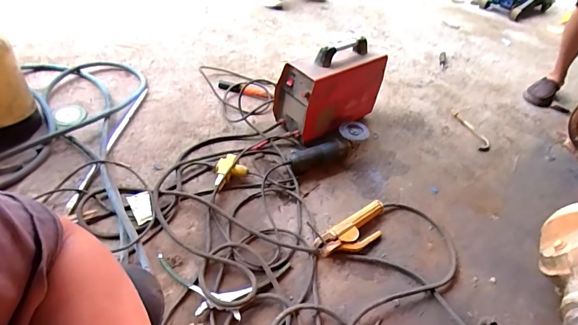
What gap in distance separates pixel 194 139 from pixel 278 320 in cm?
61.9

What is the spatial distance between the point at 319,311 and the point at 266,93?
81.4 centimetres

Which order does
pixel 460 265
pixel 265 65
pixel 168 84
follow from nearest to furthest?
pixel 460 265, pixel 168 84, pixel 265 65

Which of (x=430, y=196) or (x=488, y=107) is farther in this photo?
(x=488, y=107)

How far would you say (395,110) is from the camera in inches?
54.20

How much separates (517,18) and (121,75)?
2155 millimetres

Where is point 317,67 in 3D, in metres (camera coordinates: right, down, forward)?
(0.086, -0.285, 1.092)

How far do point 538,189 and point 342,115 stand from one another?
0.672 metres

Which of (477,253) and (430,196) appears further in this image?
(430,196)

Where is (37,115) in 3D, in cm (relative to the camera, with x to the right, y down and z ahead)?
(-77.0, -14.3, 111.3)

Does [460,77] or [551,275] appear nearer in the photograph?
[551,275]

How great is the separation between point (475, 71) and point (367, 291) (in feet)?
4.196

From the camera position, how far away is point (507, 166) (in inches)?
48.46

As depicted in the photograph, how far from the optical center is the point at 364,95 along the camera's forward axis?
121.2 cm

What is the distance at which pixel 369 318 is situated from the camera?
800mm

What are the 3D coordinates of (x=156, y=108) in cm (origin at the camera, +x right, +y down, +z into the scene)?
(-45.1, -18.2, 123.5)

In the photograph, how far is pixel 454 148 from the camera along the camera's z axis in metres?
1.265

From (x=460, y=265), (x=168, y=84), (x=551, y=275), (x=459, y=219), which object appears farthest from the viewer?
(x=168, y=84)

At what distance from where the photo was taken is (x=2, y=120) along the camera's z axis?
95.5 centimetres

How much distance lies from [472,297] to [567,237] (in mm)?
248

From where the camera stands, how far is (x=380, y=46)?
173.6cm

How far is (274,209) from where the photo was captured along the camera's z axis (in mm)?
998

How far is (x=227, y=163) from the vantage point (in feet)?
3.434
